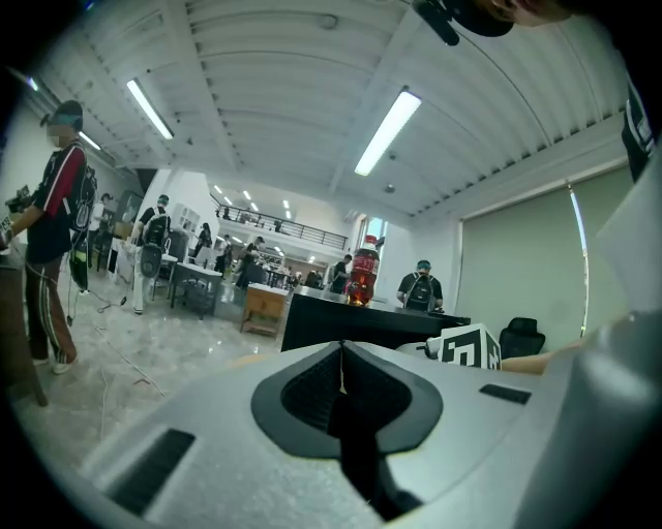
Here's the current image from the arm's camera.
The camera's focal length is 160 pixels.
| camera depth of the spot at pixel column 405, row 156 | 172.9 cm |
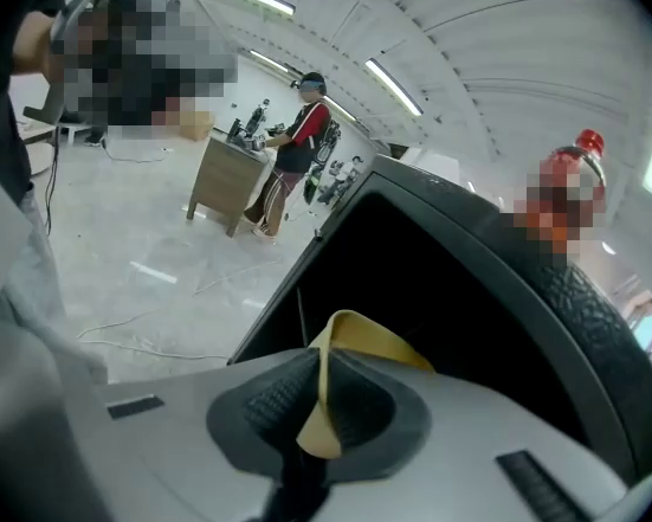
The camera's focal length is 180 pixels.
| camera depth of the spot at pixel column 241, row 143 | 131.3 cm |
